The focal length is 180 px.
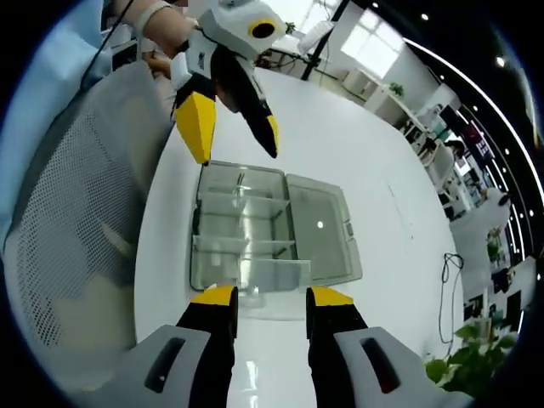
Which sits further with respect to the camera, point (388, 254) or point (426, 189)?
point (426, 189)

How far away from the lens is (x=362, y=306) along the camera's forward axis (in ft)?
0.797

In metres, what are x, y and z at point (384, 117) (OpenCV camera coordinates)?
(2.319, -1.874, 2.859)

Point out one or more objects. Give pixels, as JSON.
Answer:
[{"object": "clear divider", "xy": [276, 274]}]

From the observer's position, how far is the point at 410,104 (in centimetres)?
283.3

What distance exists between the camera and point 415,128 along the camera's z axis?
102.43 inches

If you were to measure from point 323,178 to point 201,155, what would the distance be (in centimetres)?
29.4

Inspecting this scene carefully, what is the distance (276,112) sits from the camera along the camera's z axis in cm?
41.7

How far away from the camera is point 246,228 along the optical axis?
244mm

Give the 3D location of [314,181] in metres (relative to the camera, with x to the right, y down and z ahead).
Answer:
(0.067, -0.043, 0.286)

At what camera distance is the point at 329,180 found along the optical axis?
35.3 cm

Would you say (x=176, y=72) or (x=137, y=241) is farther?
(x=137, y=241)

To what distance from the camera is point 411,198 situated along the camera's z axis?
48.7 cm

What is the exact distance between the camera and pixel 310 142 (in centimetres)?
39.8

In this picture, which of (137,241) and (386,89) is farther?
(386,89)

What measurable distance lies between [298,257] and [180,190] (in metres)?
0.188

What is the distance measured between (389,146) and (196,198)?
30.53 inches

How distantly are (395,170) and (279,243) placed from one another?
0.573 m
